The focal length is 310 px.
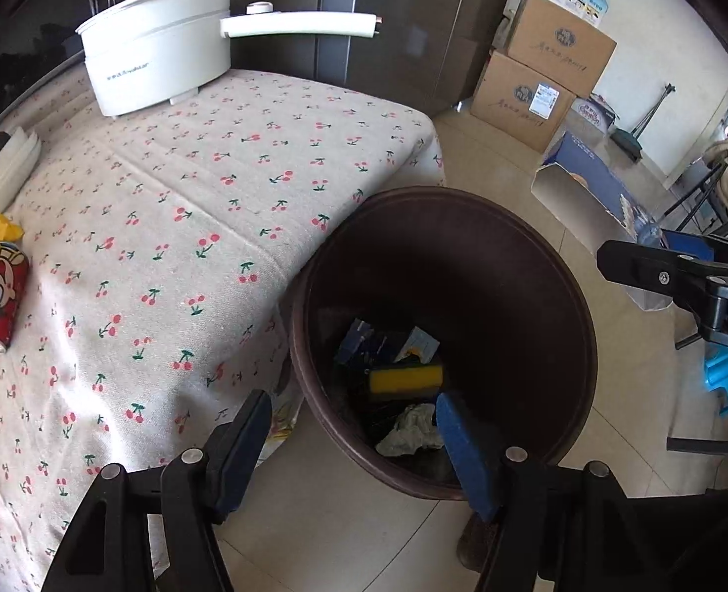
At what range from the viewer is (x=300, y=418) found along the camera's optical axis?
1.365 ft

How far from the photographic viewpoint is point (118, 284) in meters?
0.144

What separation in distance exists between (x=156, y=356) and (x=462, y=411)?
0.144 meters

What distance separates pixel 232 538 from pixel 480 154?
3.542 feet

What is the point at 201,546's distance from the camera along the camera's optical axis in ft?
0.123

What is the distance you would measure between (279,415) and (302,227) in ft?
0.624

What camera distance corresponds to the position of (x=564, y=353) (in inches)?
9.69

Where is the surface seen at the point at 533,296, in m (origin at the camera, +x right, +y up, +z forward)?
(0.181, 0.002, 0.288)

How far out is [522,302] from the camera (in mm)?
304

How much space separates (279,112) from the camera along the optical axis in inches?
10.53

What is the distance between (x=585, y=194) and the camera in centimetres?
10.3

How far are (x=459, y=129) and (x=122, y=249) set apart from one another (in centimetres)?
100.6

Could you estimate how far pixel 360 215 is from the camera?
9.16 inches

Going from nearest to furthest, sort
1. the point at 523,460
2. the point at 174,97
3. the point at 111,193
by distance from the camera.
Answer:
the point at 523,460
the point at 111,193
the point at 174,97

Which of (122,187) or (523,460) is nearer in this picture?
(523,460)

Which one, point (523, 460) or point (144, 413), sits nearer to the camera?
point (523, 460)

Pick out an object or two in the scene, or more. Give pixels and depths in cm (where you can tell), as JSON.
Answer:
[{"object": "table", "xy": [192, 181], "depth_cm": 19.8}, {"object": "yellow sponge", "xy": [405, 379], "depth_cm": 37.7}, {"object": "dark brown trash bin", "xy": [538, 290], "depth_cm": 27.9}, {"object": "crumpled tissue", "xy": [410, 428], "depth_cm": 34.3}, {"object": "white electric pot", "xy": [158, 42]}]

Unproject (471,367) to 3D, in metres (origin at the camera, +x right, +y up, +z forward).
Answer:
(0.159, -0.103, 0.419)
